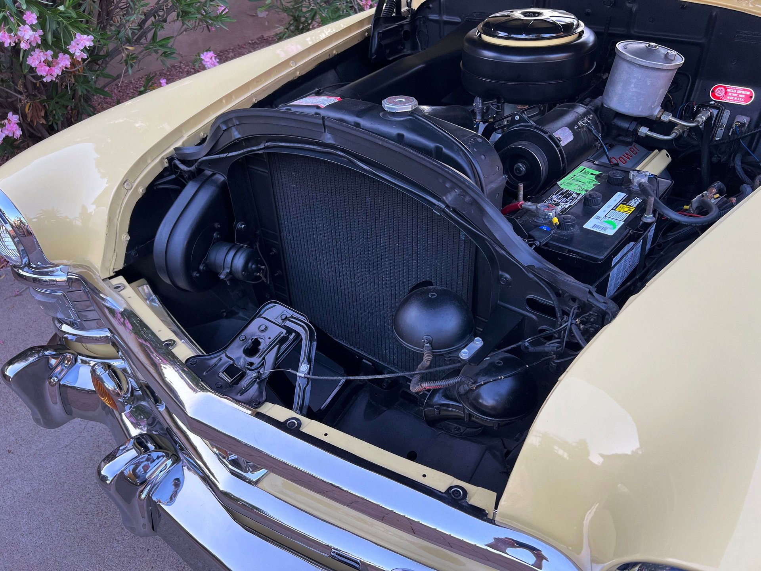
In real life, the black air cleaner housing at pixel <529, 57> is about 0.27 meters long.
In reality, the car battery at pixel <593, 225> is 0.24 meters wide.
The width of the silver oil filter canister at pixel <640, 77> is 0.13 meters.
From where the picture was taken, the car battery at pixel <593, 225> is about 1.46 meters away.
